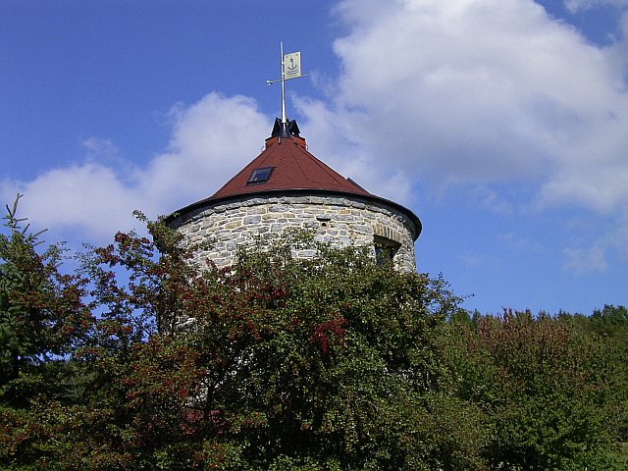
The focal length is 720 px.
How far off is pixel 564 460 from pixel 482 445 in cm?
297

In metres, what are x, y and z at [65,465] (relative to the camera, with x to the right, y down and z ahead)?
(-3.10, 2.87, 9.03)

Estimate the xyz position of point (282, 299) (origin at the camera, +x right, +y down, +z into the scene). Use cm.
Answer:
(-41, 83, 938)

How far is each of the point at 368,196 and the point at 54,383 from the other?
7098 mm

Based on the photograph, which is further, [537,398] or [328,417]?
[537,398]

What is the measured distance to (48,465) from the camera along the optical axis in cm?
959

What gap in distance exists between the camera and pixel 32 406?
1030cm

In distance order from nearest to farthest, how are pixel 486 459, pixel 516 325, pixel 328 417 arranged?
pixel 328 417 < pixel 486 459 < pixel 516 325

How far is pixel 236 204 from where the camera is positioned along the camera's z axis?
1470 cm

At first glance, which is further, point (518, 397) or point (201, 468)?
point (518, 397)

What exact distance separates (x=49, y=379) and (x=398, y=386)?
5.35 m

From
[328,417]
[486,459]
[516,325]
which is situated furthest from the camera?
[516,325]

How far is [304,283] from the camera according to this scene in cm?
941

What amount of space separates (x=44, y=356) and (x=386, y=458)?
18.2 feet

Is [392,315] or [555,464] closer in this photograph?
[392,315]

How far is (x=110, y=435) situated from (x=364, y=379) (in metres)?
3.26

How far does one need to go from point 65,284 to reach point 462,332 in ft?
20.5

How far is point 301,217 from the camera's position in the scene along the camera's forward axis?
14500 millimetres

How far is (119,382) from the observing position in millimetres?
9031

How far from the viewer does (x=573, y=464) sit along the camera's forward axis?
13172 millimetres

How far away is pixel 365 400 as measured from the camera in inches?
352

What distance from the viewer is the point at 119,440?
29.7 ft

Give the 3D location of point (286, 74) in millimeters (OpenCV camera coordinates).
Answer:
(-777, -4486, 20125)
